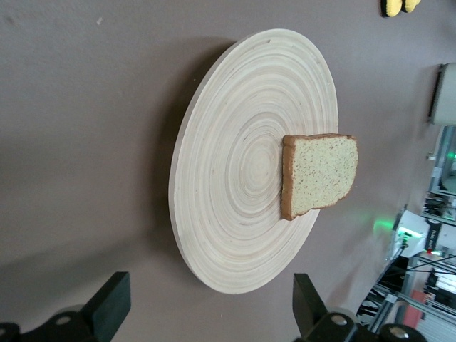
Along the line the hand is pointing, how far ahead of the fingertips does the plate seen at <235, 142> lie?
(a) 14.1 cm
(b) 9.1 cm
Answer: a
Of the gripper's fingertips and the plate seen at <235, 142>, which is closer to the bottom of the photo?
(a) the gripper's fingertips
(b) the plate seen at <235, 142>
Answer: a
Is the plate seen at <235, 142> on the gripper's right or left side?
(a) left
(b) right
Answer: b
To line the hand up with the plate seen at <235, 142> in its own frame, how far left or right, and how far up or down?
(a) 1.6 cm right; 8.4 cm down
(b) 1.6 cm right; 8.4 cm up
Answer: b
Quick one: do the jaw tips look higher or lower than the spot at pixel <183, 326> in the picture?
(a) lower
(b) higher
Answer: b
